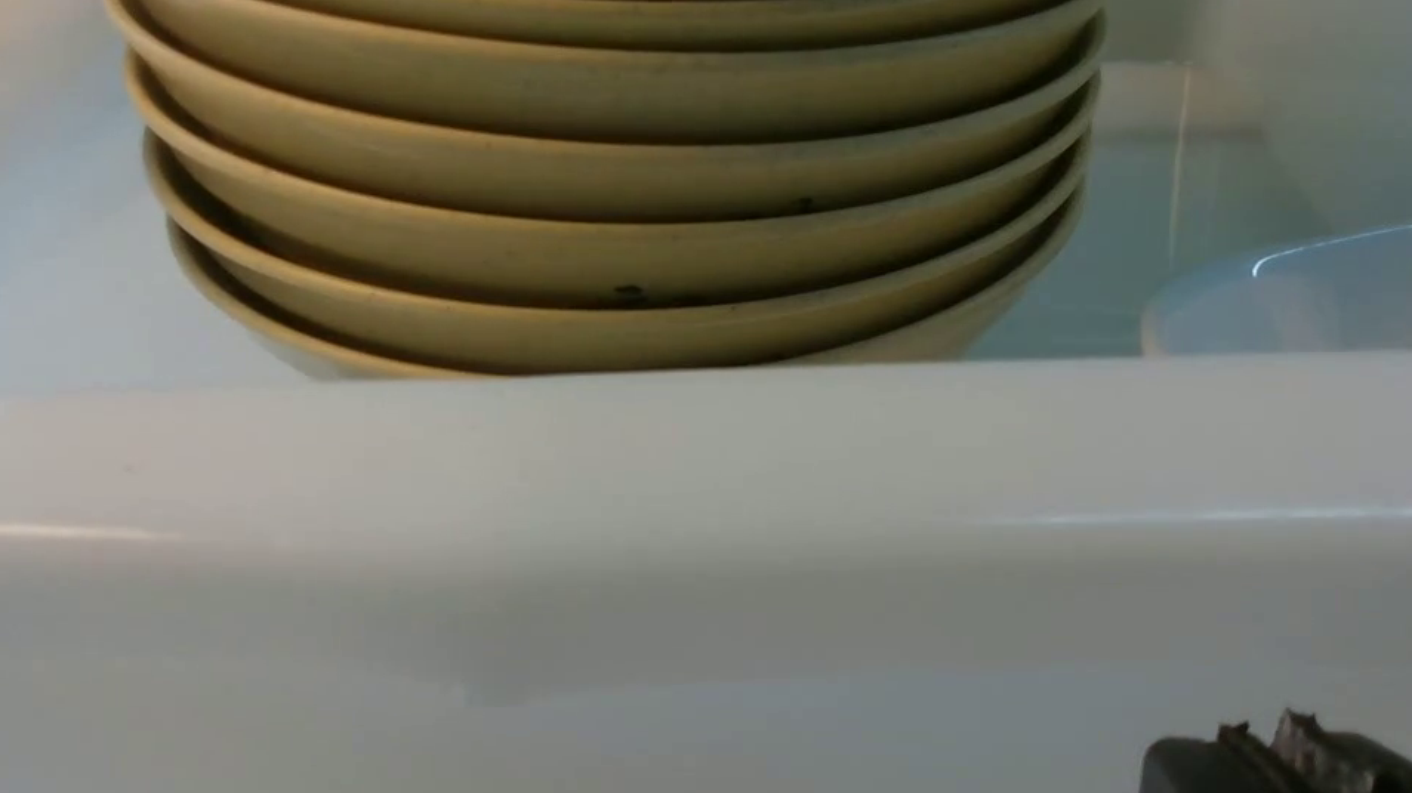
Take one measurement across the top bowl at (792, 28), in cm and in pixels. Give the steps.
Real size: about 13.1 cm
Edge pixels: (270, 0), (1060, 0)
Size in the image = 1060 - 270 = 790 px
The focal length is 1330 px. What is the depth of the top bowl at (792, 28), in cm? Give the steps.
Depth = focal length * real size / size in the image = 1330 * 13.1 / 790 = 22.1 cm
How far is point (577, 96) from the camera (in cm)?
20.6
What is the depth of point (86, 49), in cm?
27.8
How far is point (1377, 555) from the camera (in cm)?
12.1
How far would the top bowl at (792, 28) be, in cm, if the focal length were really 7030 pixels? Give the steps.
Depth = focal length * real size / size in the image = 7030 * 13.1 / 790 = 116.6 cm
